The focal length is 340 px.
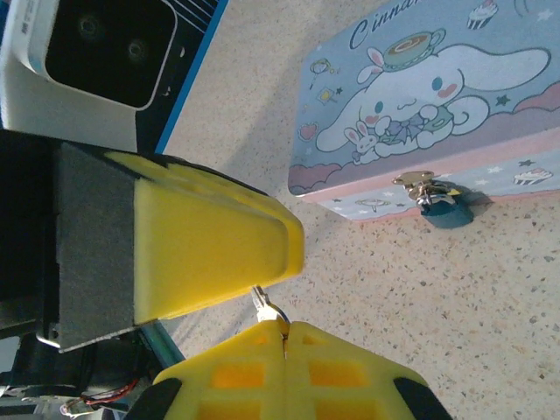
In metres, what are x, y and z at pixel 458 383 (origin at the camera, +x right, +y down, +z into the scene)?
(0.103, 0.099, 0.197)

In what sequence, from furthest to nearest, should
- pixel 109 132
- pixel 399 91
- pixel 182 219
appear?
pixel 399 91 → pixel 109 132 → pixel 182 219

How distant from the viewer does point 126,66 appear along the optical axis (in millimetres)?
128

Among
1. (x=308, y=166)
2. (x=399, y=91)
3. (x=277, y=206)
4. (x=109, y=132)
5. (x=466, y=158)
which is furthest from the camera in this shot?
(x=308, y=166)

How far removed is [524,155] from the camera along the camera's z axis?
0.15 m

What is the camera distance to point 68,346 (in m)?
0.09

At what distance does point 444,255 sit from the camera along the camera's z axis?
225mm

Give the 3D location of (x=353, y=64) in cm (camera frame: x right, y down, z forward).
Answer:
(4.9, -10.2, 23.3)

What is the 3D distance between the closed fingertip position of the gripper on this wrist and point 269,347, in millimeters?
18

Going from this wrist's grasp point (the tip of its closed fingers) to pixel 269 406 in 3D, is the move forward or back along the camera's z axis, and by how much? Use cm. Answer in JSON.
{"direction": "back", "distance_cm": 3.7}

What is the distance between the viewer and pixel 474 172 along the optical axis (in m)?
0.18

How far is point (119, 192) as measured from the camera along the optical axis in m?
0.08

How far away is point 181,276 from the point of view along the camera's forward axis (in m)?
0.08

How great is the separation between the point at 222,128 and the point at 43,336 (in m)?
0.44

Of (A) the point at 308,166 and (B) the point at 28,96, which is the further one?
(A) the point at 308,166

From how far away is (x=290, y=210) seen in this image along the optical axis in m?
0.35

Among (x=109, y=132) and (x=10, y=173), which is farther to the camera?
(x=109, y=132)

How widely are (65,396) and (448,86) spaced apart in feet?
1.51

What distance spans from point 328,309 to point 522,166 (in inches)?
6.71

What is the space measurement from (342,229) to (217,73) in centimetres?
43.0

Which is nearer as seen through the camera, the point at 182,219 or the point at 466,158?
the point at 182,219

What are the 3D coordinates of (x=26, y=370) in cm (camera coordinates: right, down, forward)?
(-26.1, 16.1, 34.8)

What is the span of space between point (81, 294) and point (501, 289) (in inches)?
8.31

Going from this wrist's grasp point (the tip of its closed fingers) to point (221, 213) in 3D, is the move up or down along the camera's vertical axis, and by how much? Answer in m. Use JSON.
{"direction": "up", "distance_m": 0.035}

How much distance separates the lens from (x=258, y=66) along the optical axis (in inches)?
19.38

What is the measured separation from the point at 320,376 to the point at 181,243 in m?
0.04

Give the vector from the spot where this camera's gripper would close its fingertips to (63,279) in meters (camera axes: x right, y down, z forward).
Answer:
(-0.062, -0.016, 0.001)
